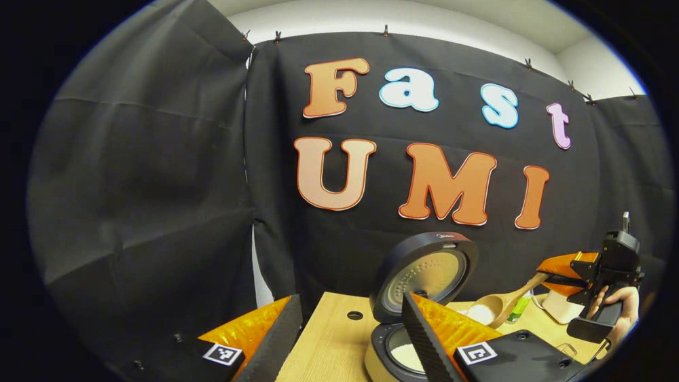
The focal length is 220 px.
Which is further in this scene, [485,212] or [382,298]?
[485,212]

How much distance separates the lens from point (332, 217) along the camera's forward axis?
0.882 meters

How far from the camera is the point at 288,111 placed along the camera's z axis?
87.9 centimetres

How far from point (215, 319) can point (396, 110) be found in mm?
1180

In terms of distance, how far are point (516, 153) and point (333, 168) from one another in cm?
77.5

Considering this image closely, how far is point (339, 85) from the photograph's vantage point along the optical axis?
0.811 m

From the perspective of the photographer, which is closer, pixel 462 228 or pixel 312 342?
pixel 312 342

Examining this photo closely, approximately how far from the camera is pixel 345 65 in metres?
0.799

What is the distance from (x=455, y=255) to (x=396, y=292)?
5.75 inches

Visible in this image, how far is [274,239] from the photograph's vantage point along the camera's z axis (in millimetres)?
992

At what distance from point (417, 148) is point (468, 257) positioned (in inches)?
19.92

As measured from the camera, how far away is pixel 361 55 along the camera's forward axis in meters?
0.783

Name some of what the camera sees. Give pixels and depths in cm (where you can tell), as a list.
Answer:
- raised lid [426, 274]: 38.5 cm
- heaped white rice [476, 313]
- pale wooden spoon [510, 296]

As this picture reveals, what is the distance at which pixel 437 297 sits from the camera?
41.4 centimetres

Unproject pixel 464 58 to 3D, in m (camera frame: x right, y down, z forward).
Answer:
(0.549, -0.694, 0.682)

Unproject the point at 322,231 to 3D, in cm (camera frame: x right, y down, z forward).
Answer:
(-7.5, 19.5, 91.0)

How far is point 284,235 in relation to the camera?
39.72 inches

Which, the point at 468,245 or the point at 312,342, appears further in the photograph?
the point at 312,342
